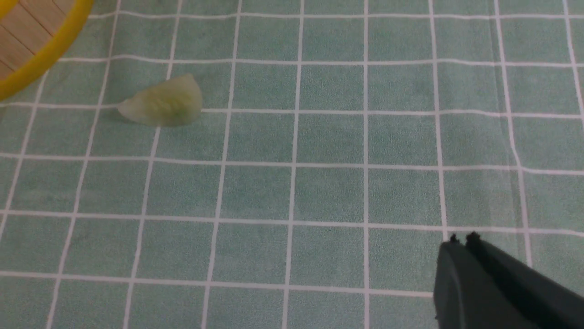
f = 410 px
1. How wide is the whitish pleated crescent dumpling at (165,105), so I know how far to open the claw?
Around 1.1 inches, I'd say.
